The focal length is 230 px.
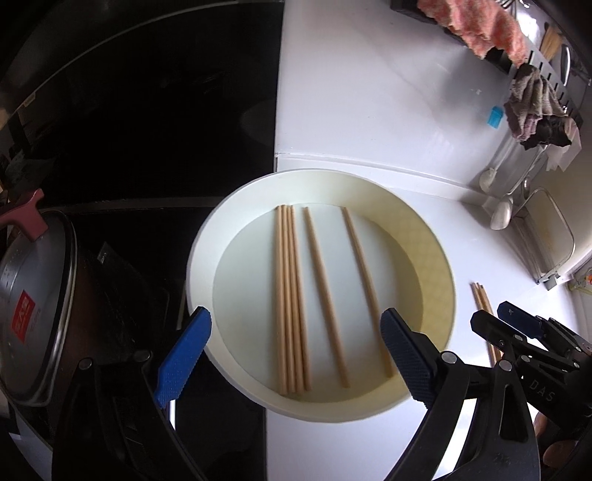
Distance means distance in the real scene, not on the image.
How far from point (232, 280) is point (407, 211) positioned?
0.235m

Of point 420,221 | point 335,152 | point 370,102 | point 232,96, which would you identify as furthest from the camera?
point 335,152

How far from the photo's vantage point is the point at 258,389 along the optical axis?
167mm

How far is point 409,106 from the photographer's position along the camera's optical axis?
0.281 m

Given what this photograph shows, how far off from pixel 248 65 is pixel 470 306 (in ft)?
1.483

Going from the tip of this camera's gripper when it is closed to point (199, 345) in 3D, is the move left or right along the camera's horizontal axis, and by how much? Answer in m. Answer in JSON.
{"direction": "left", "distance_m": 0.042}

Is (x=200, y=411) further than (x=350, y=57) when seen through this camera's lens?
No

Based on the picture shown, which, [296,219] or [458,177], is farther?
[458,177]

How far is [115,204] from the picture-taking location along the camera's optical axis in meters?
0.321

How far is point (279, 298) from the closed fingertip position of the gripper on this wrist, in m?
0.109

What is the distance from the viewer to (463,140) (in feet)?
1.030

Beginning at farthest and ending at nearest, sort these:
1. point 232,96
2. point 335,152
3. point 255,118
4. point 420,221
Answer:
point 335,152 → point 420,221 → point 255,118 → point 232,96

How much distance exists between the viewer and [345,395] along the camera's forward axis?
0.187m

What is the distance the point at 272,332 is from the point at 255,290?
5.1 centimetres

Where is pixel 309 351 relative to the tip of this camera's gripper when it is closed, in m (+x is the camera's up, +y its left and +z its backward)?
(-0.070, -0.014, -0.082)

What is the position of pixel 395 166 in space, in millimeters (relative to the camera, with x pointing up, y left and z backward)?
(154, -190, -385)

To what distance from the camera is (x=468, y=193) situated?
0.409 metres

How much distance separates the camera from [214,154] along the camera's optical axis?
0.272 meters

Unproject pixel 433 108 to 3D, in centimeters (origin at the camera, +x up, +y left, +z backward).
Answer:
(23.1, -22.9, -27.5)

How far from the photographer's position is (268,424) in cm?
18.5

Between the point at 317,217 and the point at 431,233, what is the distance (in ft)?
0.509

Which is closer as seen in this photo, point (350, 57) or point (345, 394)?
point (345, 394)

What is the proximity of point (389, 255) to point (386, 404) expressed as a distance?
19.3 centimetres

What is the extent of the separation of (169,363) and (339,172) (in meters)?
0.283

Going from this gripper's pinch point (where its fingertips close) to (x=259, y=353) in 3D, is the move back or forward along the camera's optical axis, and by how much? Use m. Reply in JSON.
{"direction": "forward", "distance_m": 0.075}

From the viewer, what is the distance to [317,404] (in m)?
0.178

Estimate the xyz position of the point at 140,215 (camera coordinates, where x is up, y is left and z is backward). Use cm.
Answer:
(5.4, 26.3, -31.7)
